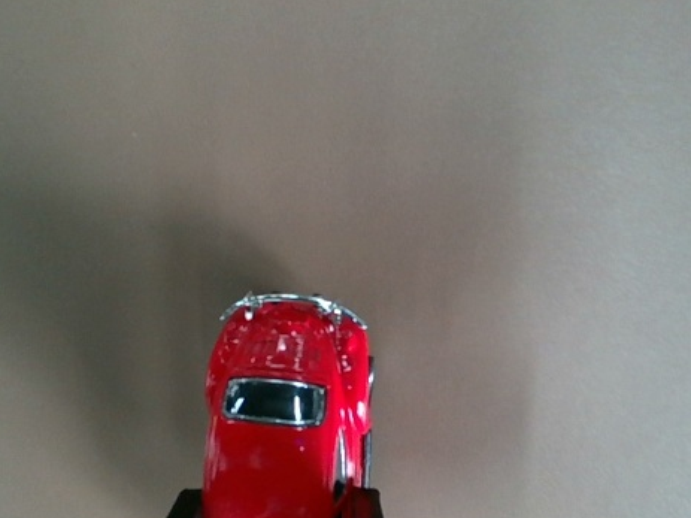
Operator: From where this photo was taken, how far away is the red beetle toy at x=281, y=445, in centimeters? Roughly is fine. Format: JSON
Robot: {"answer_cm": 13}
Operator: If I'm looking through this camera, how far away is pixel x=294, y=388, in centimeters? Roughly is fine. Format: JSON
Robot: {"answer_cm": 13}
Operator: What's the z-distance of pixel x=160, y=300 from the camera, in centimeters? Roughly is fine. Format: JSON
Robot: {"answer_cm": 18}
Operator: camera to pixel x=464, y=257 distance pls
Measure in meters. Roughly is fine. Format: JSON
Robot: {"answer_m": 0.16}
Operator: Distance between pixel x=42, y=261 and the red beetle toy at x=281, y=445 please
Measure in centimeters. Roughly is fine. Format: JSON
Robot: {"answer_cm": 11}
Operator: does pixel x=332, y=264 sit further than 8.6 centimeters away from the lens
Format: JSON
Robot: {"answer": true}
